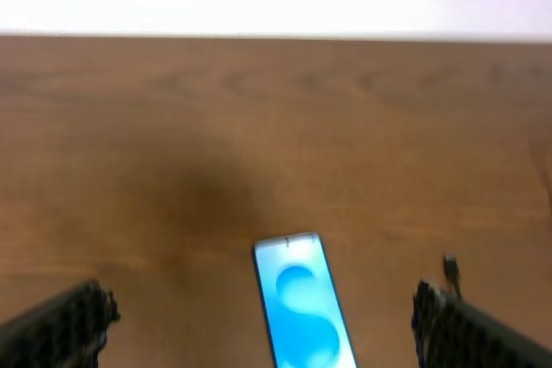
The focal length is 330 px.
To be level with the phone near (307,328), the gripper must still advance 0.15 m.
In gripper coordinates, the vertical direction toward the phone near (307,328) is down.
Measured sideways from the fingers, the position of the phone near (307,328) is 0.04 m right.
